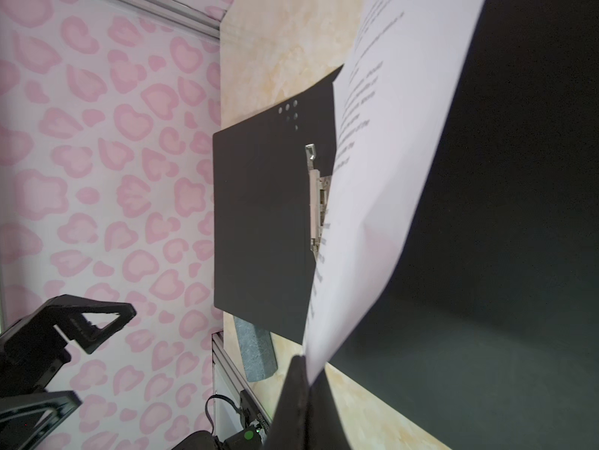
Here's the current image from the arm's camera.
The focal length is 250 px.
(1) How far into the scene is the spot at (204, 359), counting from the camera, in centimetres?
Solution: 70.0 cm.
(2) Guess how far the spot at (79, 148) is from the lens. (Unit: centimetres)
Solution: 51.6 cm.
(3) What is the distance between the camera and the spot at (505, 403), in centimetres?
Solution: 15.6 cm.
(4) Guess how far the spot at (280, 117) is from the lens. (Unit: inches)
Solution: 13.8 in.
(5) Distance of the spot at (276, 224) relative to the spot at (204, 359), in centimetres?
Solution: 53.2 cm.
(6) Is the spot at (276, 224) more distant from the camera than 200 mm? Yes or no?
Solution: Yes.
